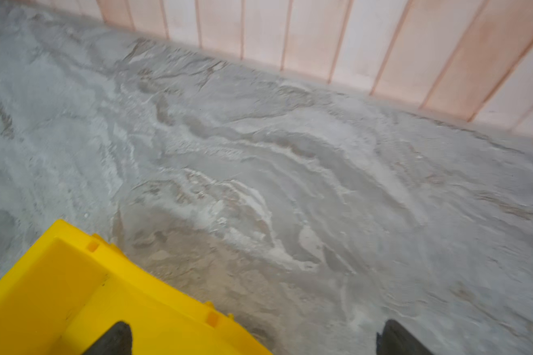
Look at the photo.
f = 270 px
The bin seen at (53, 322): nearer than 8 centimetres to the end effector's fingertips?
No.
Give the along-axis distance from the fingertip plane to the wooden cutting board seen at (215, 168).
Not in frame.
